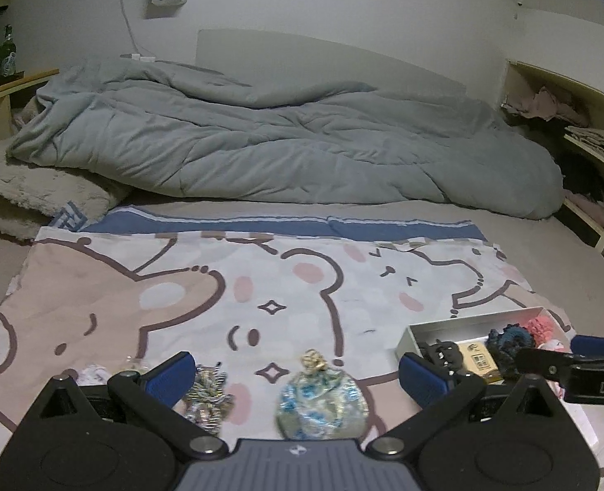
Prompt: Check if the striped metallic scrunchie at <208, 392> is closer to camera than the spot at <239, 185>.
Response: yep

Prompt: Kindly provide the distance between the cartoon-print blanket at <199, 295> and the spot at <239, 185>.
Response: 32.4 cm

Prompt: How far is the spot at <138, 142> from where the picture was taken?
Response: 55.0 cm

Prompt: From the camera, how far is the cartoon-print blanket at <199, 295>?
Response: 40.8 cm

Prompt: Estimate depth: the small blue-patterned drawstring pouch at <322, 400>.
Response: 28.0 cm

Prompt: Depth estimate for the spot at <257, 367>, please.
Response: 33.0 cm

